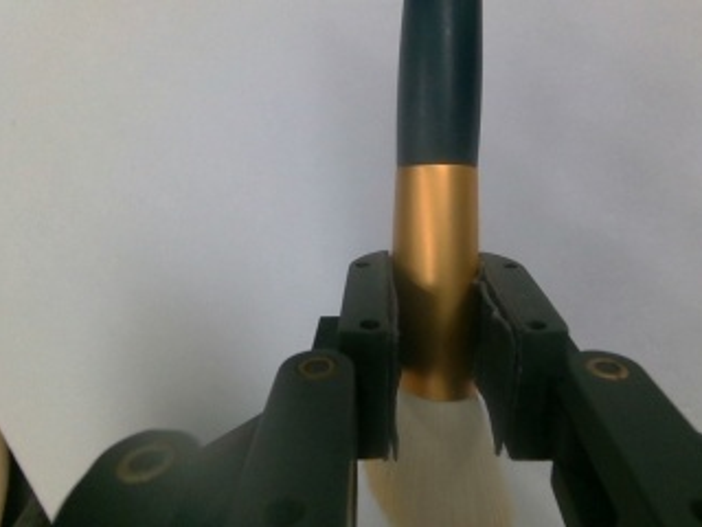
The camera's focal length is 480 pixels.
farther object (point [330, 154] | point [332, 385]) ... point [330, 154]
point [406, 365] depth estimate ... 8.3 cm
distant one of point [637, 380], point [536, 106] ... point [536, 106]
